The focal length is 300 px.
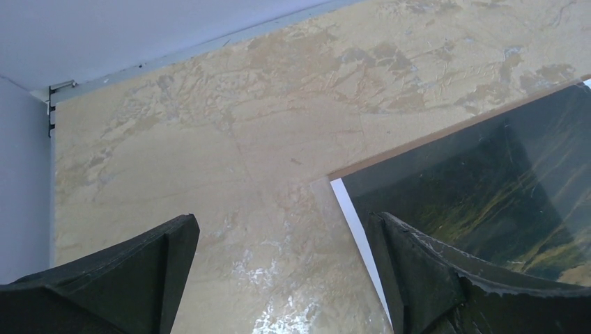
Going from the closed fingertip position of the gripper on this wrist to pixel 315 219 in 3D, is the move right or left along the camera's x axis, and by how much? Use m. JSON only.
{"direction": "right", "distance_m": 0.023}

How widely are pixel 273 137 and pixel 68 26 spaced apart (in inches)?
10.80

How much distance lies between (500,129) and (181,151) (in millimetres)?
345

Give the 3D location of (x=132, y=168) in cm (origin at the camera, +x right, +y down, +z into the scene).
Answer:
(-19.5, -0.2, 34.5)

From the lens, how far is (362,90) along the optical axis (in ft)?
1.12

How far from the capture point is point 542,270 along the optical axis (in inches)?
10.16

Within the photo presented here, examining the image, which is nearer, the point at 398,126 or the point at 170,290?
the point at 170,290

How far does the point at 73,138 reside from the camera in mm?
370

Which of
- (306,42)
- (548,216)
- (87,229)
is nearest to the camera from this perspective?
(548,216)

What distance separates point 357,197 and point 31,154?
0.41 m

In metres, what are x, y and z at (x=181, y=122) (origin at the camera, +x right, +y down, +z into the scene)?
(-0.142, -0.056, 0.358)

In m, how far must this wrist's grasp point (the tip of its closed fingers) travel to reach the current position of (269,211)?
0.16

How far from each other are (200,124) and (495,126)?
0.32m

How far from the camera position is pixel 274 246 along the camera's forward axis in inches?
11.63

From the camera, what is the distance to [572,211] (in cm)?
27.1

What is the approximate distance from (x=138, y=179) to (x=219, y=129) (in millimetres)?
107

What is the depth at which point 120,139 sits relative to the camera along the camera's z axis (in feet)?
1.18

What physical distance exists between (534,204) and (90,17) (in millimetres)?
512

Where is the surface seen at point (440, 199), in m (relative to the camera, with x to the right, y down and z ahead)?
(0.136, 0.029, 0.289)

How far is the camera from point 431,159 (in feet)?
0.99

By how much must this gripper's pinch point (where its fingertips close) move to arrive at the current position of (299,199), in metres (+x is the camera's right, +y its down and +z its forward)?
(0.007, 0.005, 0.160)

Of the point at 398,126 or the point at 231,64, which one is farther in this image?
the point at 231,64

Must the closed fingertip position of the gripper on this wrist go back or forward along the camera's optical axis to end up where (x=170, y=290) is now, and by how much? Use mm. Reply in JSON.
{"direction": "back", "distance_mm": 30}

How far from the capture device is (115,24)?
14.12 inches

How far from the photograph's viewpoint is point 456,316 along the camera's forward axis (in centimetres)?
7.4

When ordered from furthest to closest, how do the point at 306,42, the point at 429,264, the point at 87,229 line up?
the point at 306,42 > the point at 87,229 > the point at 429,264
